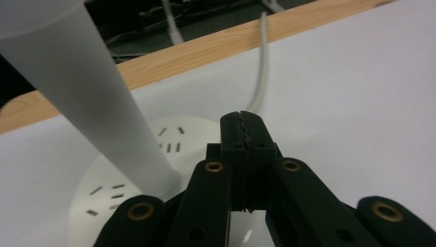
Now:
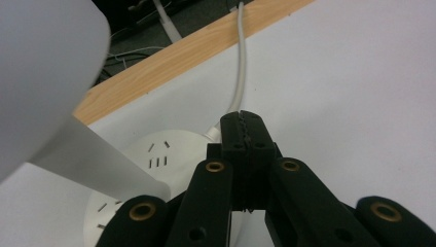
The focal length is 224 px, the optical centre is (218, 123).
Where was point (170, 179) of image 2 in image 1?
[182, 167]
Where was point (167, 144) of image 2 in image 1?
[181, 130]
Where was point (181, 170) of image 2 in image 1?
[196, 159]
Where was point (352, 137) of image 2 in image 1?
[382, 151]
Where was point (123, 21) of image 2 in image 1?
[132, 24]
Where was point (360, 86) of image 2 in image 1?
[389, 103]
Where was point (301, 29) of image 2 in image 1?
[326, 42]
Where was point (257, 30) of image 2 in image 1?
[280, 38]
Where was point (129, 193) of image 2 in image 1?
[140, 170]
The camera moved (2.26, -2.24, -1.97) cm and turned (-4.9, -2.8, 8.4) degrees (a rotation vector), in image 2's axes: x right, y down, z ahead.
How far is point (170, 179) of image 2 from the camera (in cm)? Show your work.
In image 1: (182, 167)
Lens distortion: small
Corrected for the turn = (182, 167) rotated by (4.9, 2.8, -8.4) degrees = (199, 151)
Shift in x = 199 − 170 = 29 px
Pixels from centre = 199 − 218 = -19 px
Depth = (focal length × move right − pixels from centre × move ahead) / shift = (224 × 2.26 − (-19) × (-1.97)) / 29 = (506.24 − 37.43) / 29 = 468.81 / 29 = 16.2 cm
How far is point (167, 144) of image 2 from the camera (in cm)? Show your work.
In image 1: (181, 130)
Lens distortion: small
Corrected for the turn = (181, 130) rotated by (4.9, 2.8, -8.4) degrees = (192, 115)
Shift in y = 115 − 144 = -29 px
Pixels from centre = 115 − 123 = -8 px
Depth = (focal length × move down − pixels from centre × move ahead) / shift = (224 × (-2.24) − (-8) × (-1.97)) / (-29) = (-501.76 − 15.76) / (-29) = -517.52 / (-29) = 17.8 cm
